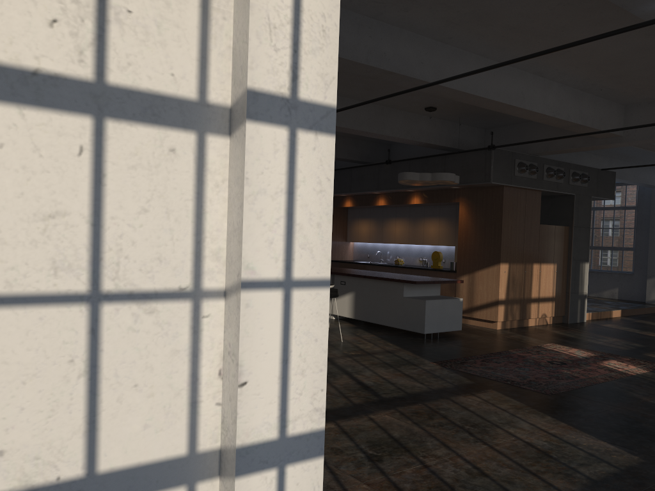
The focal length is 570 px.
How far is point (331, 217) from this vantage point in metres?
2.32

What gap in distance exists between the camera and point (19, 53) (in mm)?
1747

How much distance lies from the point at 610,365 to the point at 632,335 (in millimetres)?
3379

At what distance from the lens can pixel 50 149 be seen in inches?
71.3

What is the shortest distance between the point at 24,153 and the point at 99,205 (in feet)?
0.88

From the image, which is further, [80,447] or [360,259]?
[360,259]

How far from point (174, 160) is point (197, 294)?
19.8 inches

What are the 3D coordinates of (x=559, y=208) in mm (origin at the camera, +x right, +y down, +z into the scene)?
(4445, -1052, 12121)

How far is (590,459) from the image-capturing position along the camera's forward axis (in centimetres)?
427

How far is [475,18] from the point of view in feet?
19.5

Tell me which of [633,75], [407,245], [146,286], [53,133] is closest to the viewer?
[53,133]

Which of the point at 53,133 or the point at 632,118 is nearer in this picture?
the point at 53,133

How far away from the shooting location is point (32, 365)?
71.2 inches

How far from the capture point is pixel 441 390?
6.10 metres

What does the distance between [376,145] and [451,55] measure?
6.87 metres

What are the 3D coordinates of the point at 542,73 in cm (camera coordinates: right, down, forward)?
(261, -253, 775)

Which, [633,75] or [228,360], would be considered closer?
[228,360]

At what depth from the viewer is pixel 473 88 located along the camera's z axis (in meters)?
7.09

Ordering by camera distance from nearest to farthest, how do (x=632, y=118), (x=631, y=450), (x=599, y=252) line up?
(x=631, y=450), (x=632, y=118), (x=599, y=252)

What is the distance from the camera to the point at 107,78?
1.90 meters

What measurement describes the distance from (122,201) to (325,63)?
37.7 inches

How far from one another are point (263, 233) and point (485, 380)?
515 centimetres

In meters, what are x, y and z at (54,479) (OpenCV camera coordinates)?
(-0.98, 0.73, 1.86)
